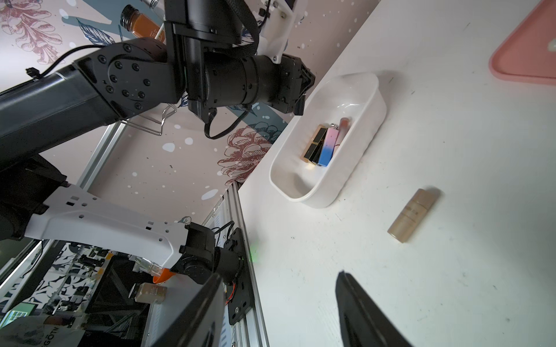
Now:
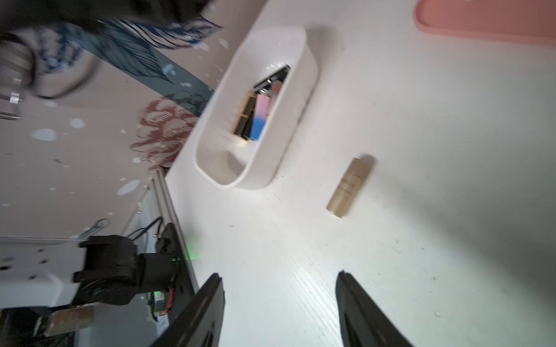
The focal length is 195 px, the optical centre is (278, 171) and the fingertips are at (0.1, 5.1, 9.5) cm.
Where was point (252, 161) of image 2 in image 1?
[320, 182]
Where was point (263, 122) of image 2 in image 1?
[331, 151]
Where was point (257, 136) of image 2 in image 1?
[325, 162]
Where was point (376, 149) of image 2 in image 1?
[443, 182]
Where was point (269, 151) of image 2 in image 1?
[335, 176]
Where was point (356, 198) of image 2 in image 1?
[420, 226]
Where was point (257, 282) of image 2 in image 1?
[311, 292]
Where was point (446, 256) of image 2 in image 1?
[523, 297]
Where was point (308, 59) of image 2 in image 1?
[378, 100]
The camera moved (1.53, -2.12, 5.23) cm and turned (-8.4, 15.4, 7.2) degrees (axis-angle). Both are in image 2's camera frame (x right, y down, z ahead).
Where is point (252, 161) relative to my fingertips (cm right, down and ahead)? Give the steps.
Same point in image 1: (320, 182)
Lens distortion: small
Without the rotation = (320, 182) rotated by (8.4, -15.4, -7.2) degrees = (266, 151)
Parallax in x = 266 - 252 = 14 px
Pixels from centre = 266 - 278 = -12 px
Depth = (focal length · move right - pixels from centre · move ahead) / parallax = (195 · 1.53 - (-12) · 5.23) / 14 = (298.35 - (-62.76)) / 14 = 361.11 / 14 = 25.8 cm
Right of the camera = (x - centre x) · depth / focal length = (252 - 278) · 25.8 / 195 = -3.4 cm
Down from the camera = (y - centre y) · depth / focal length = (161 - 171) · 25.8 / 195 = -1.3 cm
Offset = (right, down, depth) - fingertips = (-3.4, -1.3, 25.8) - (0.1, 5.1, 9.5) = (-3.5, -6.4, 16.3) cm
Between the fingers? no
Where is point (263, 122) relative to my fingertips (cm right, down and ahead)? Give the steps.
Same point in image 1: (331, 151)
Lens distortion: small
Without the rotation = (331, 151) rotated by (8.4, -15.4, -7.2) degrees = (273, 119)
Parallax in x = 273 - 263 = 10 px
Pixels from centre = 273 - 278 = -5 px
Depth = (focal length · move right - pixels from centre · move ahead) / parallax = (195 · 1.53 - (-5) · 5.23) / 10 = (298.35 - (-26.15)) / 10 = 324.5 / 10 = 32.5 cm
Right of the camera ≈ -2.6 cm
Down from the camera ≈ -7.6 cm
Offset = (right, down, depth) - fingertips = (-2.6, -7.6, 32.5) - (0.1, 5.1, 9.5) = (-2.7, -12.7, 23.0) cm
Between the fingers? no
